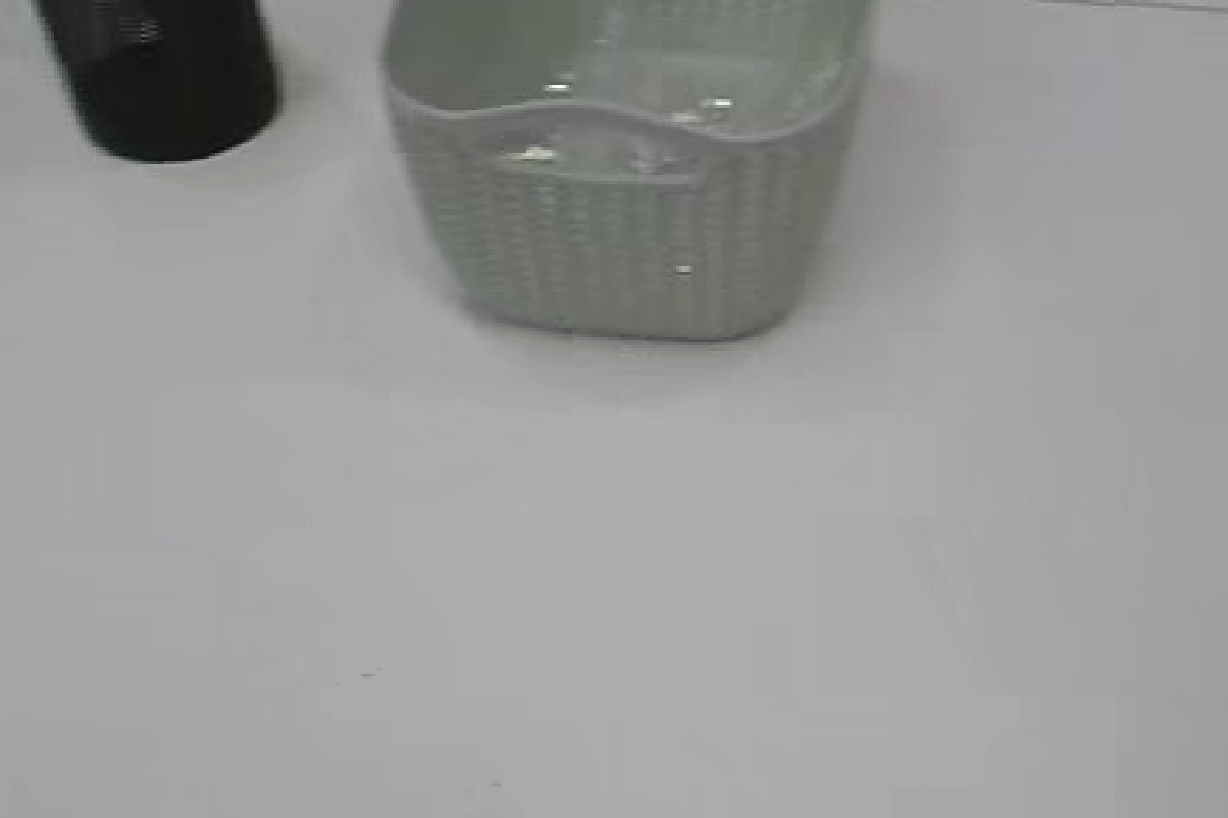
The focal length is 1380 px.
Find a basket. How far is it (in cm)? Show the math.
Pixel: (626, 242)
Opposite edges: (403, 157), (847, 157)
Apparent size = 847 - 403 = 444 px
Real size: about 13.9 cm
Depth = focal length * real size / apparent size = 1380 * 13.9 / 444 = 43.2 cm
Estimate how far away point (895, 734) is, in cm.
39.0
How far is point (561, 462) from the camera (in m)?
0.452
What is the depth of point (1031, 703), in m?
0.397
